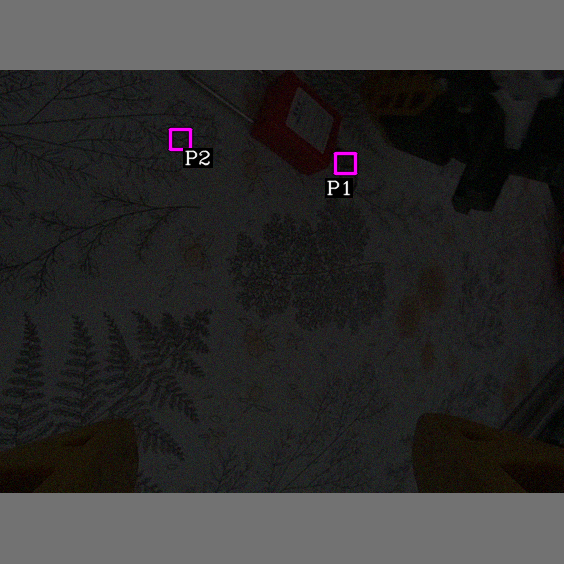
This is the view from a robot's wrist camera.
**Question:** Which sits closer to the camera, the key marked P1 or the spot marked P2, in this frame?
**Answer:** That's the spot marked P2.

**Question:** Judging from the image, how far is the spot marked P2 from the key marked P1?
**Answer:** I'd say 12.3 centimeters.

